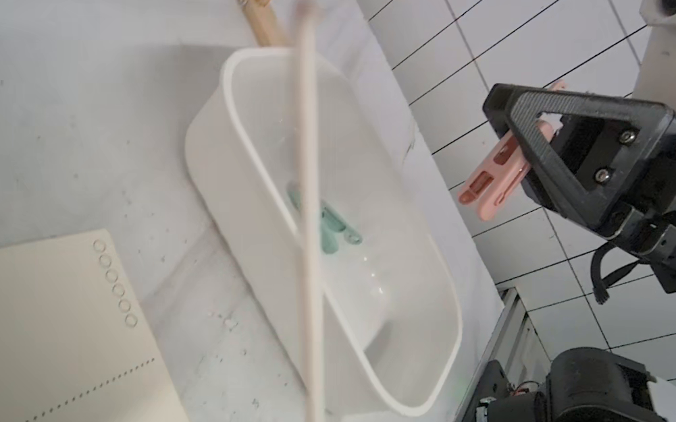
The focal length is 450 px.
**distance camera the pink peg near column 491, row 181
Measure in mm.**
266

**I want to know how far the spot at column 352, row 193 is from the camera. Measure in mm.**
394

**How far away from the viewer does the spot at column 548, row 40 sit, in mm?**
619

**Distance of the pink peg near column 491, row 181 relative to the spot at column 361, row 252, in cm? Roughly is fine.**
16

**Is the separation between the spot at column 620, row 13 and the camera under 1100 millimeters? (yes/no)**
yes

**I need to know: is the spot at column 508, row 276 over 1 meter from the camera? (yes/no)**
no

